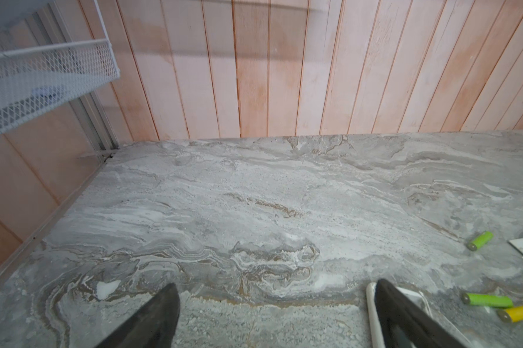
what is distance of the lime green battery at (474,245) to the camera
Reply in plain English.
The distance between the camera and the lime green battery at (474,245) comes out to 249 millimetres.
Where's the lime green battery at (474,245) relative to the claw, left or right? Reply in plain English.
To bring the tool in line with the lime green battery at (474,245), nudge it right.
